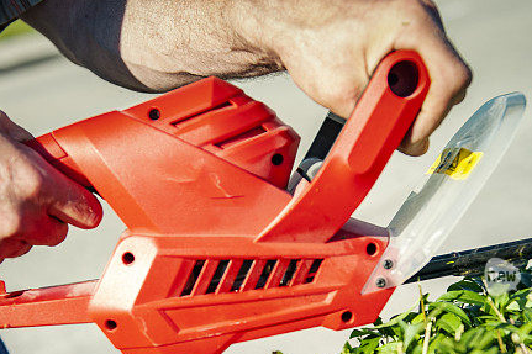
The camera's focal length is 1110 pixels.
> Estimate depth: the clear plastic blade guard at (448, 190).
Around 794 millimeters.
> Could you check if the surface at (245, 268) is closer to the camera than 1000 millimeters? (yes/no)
Yes
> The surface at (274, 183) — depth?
Somewhere near 804 millimeters.
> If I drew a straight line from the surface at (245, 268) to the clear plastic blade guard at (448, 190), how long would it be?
Roughly 156 millimeters in a straight line.
